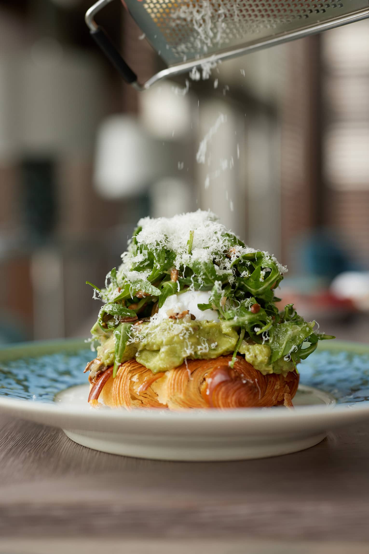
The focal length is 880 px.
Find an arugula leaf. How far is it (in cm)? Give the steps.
Position in the image: (120, 344)
Edge pixels: (114, 377), (124, 323)
Apparent size = √((124 − 114)² + (377 − 323)²) = 55 px
Real size ≈ 2.8 cm
Distance from the camera = focal length × real size ÷ apparent size = 880 × 2.8 ÷ 55 = 44.8 cm
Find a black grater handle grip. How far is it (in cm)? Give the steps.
Position in the image: (113, 55)
Edge pixels: (94, 29), (133, 82)
Apparent size = √((133 − 94)² + (82 − 29)²) = 66 px
Real size ≈ 4.1 cm
Distance from the camera = focal length × real size ÷ apparent size = 880 × 4.1 ÷ 66 = 54.7 cm
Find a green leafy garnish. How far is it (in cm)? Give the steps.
Position in the image: (207, 272)
Edge pixels: (88, 282), (332, 337)
Apparent size = √((332 − 88)² + (337 − 282)²) = 250 px
Real size ≈ 13.6 cm
Distance from the camera = focal length × real size ÷ apparent size = 880 × 13.6 ÷ 250 = 47.9 cm
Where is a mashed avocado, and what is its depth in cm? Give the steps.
Position in the image: (188, 344)
Edge pixels: (102, 343), (291, 363)
Apparent size = √((291 − 102)² + (363 − 343)²) = 190 px
Real size ≈ 9.8 cm
Distance from the camera = focal length × real size ÷ apparent size = 880 × 9.8 ÷ 190 = 45.4 cm
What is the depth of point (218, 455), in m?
0.40
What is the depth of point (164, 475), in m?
0.39
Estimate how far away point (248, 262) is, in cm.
48.1
